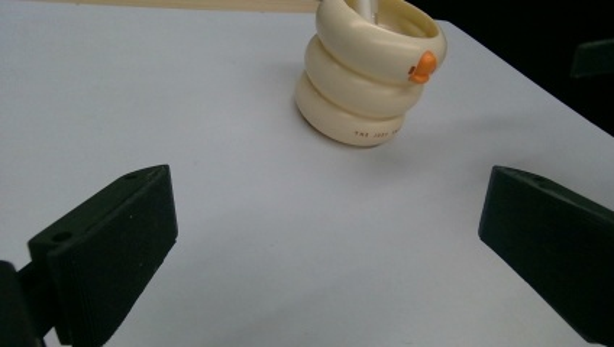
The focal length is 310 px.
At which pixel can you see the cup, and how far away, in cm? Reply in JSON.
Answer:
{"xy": [369, 71], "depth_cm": 21.7}

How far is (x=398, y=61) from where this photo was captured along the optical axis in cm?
20.6

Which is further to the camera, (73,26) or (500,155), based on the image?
(500,155)

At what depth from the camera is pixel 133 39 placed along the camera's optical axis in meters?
0.284

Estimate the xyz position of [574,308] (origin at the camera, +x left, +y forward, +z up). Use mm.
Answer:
(-60, 69, -30)

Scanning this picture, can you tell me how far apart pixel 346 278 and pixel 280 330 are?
0.166 feet

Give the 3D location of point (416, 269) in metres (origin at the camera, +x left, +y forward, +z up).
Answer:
(-0.073, 0.206, -0.064)

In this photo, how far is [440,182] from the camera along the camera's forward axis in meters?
0.273

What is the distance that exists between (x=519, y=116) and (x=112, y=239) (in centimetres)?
47.7

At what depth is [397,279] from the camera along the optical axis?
197mm

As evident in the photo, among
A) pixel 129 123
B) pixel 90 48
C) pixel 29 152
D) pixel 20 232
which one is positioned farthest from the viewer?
pixel 90 48

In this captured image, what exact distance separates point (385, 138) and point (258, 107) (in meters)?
0.112

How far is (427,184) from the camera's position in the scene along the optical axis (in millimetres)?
267

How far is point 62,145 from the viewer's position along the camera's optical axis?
0.630 ft

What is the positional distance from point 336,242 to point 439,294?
7.3 cm

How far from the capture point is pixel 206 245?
17.6 cm

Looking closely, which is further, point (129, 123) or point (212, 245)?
point (129, 123)

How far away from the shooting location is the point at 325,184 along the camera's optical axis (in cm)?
23.3
